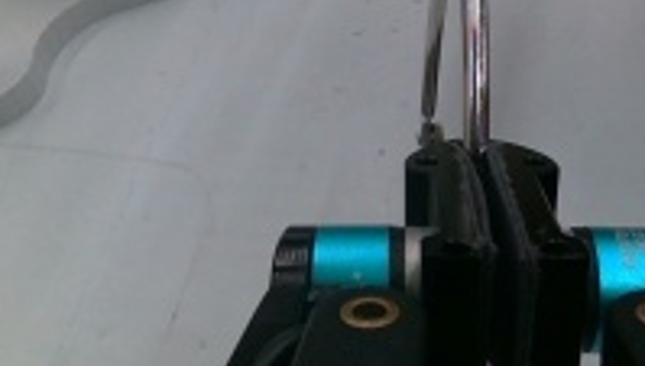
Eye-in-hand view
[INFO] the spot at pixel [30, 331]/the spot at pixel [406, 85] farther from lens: the spot at pixel [406, 85]
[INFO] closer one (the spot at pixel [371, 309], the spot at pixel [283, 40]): the spot at pixel [371, 309]
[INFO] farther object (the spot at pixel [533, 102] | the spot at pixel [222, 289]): the spot at pixel [533, 102]
